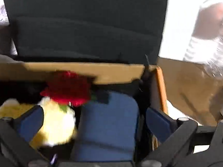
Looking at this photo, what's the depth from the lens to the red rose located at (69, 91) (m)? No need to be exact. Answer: 0.22 m
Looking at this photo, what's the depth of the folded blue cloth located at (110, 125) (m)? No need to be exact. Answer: 0.21 m
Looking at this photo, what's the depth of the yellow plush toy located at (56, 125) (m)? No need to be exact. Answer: 0.21 m
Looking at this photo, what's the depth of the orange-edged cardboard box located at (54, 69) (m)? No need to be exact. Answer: 0.25 m
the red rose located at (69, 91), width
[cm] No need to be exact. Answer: 5 cm
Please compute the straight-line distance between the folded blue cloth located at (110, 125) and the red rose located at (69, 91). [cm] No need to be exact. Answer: 6 cm
